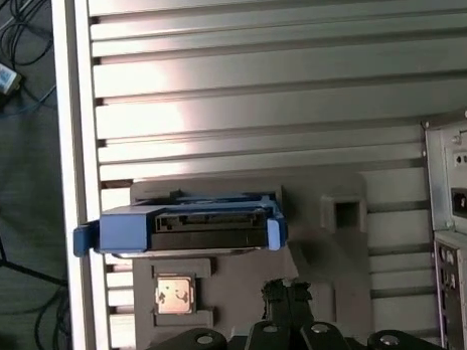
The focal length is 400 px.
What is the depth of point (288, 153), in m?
0.376
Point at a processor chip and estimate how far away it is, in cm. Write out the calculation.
Position in the image: (174, 294)
Edges: (155, 295), (193, 295)
Size in the image = 193 - 155 = 38 px
Physical size ≈ 3.4 cm
Distance = focal length * physical size / size in the image = 400 * 3.4 / 38 = 35.8 cm
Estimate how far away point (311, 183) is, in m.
0.369
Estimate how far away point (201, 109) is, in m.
0.378
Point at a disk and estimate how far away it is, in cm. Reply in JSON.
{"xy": [189, 224], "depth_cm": 22.0}
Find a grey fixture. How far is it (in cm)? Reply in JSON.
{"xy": [336, 243], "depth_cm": 36.6}
